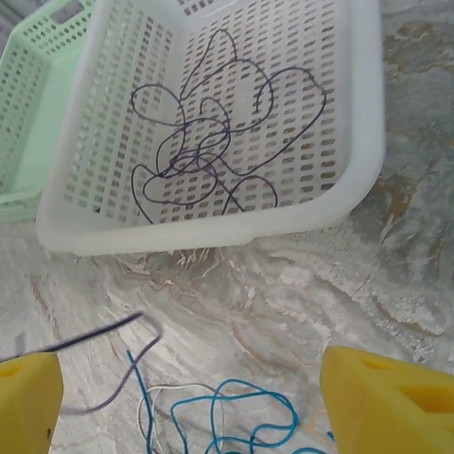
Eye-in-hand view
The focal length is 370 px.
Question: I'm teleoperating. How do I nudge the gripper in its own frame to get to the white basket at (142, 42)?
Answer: 4.9 cm to the left / 8.4 cm up / 38.7 cm forward.

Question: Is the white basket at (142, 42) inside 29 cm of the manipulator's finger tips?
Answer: No.

